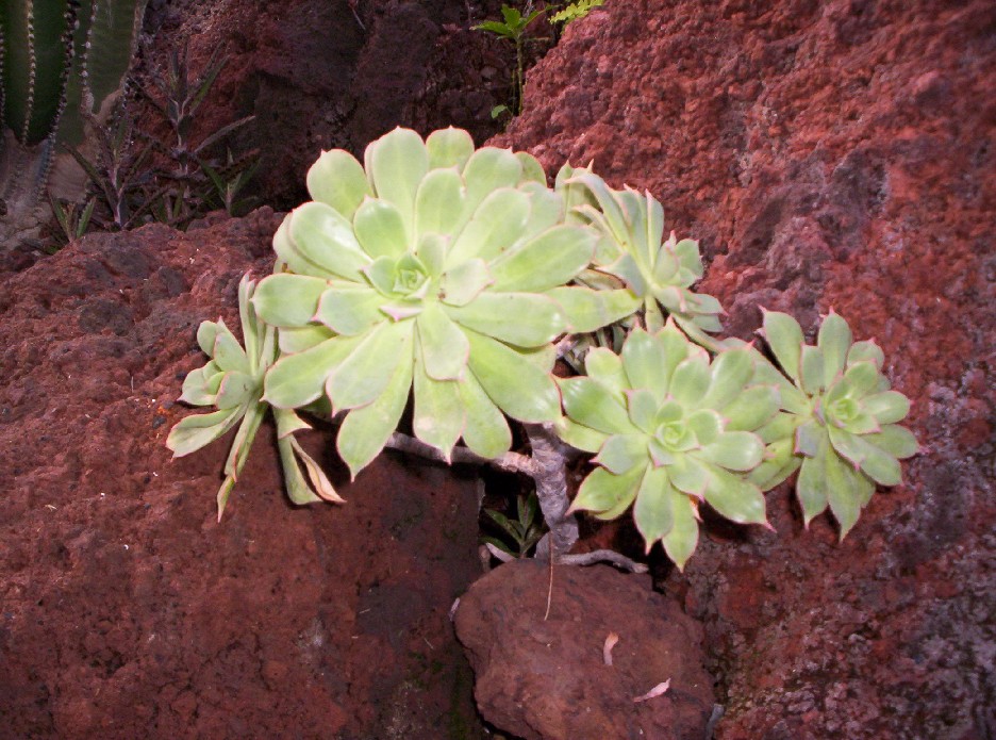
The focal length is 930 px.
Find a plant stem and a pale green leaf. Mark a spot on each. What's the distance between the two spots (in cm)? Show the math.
Plant stem: pixel (552, 491), depth ≈ 60.9 cm
Pale green leaf: pixel (374, 422), depth ≈ 48.1 cm
Difference across the image ≈ 11.3 cm
Depth difference = 60.9 − 48.1 = 12.8 cm
Total distance = √(difference across the image² + depth difference²) = √(11.3² + 12.8²) = 17.1 cm
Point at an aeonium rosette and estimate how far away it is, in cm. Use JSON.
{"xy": [428, 295], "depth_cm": 49.6}
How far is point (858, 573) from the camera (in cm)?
57.9
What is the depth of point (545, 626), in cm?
61.4
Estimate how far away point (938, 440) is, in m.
0.574
